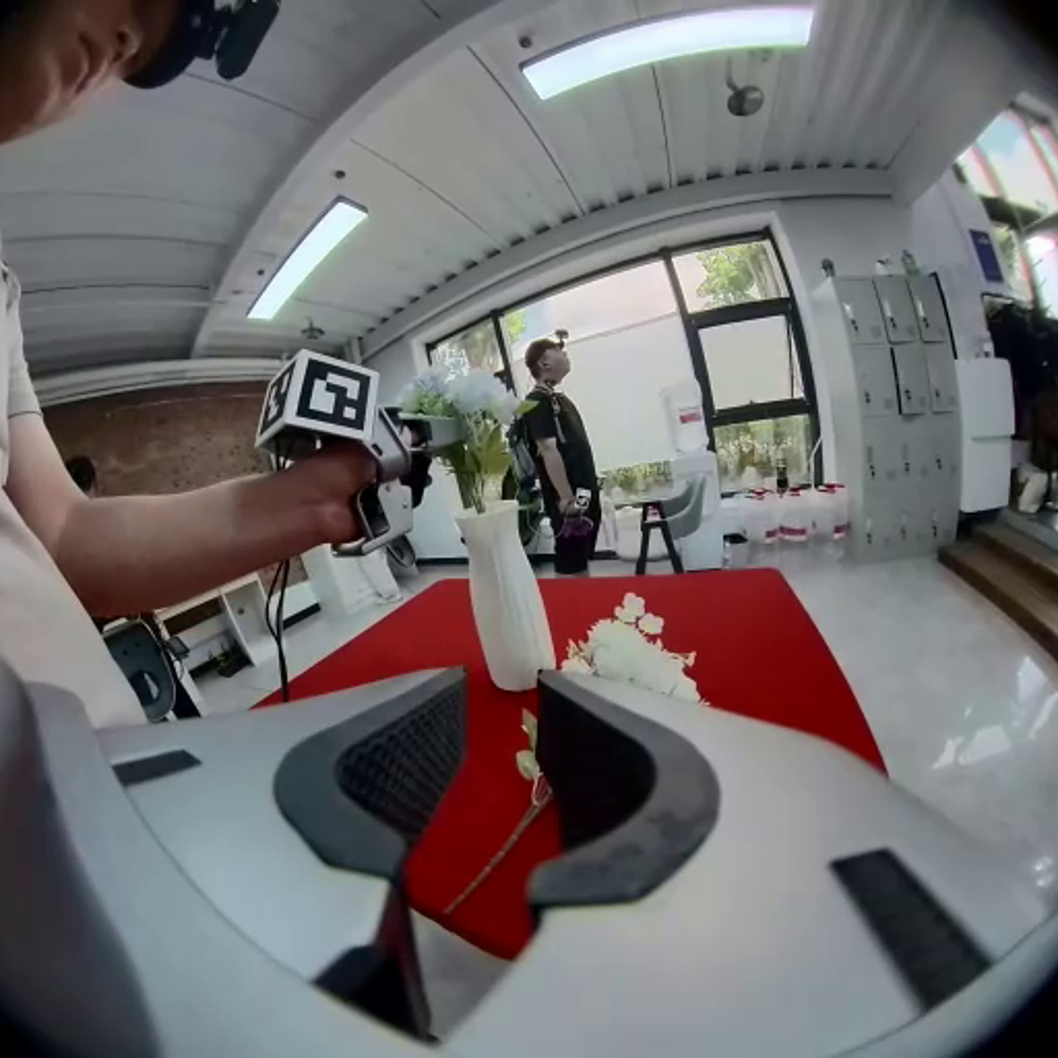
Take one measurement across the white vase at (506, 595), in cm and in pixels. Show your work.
True size ≈ 8.2 cm
Opposite edges: (472, 604), (538, 588)
Apparent size = √((538 - 472)² + (604 - 588)²) = 68 px
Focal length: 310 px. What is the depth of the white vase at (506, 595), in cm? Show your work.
Distance = focal length × true size / apparent size = 310 × 8.2 / 68 = 37.4 cm
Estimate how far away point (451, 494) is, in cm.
342.2
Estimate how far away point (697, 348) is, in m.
2.149
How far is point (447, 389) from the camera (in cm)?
29.6
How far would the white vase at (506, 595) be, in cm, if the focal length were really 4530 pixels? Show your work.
Distance = focal length × true size / apparent size = 4530 × 8.2 / 68 = 546.3 cm
